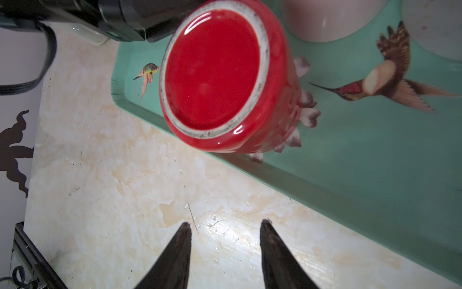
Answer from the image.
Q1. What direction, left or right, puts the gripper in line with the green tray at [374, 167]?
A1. Right

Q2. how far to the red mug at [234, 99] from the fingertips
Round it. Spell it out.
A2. Seven centimetres

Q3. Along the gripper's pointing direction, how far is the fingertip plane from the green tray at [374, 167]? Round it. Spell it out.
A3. Four centimetres

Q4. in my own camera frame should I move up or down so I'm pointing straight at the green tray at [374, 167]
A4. Up

